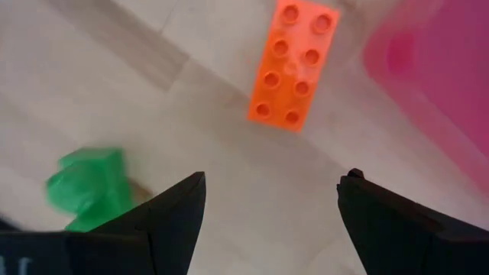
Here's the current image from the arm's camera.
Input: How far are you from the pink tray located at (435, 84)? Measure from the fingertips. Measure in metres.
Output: 0.118m
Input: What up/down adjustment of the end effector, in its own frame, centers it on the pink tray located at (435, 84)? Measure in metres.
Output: up by 0.035m
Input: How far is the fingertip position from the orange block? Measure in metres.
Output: 0.061m
